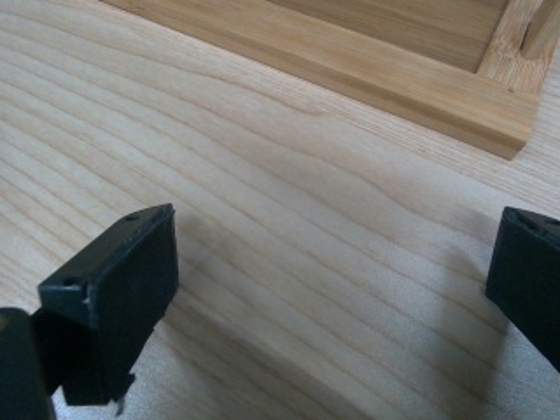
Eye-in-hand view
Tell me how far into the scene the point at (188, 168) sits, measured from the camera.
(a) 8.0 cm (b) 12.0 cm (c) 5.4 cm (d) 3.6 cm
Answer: b
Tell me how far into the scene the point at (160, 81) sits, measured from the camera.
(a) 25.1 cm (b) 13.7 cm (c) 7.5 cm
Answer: b
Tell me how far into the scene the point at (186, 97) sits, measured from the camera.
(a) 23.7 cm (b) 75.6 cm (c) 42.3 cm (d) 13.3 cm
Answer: d
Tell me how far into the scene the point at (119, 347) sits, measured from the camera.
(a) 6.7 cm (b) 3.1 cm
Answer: a
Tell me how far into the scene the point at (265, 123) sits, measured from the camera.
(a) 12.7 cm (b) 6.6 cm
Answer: a
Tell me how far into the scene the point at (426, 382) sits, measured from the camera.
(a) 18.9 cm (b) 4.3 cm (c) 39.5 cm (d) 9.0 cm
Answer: d
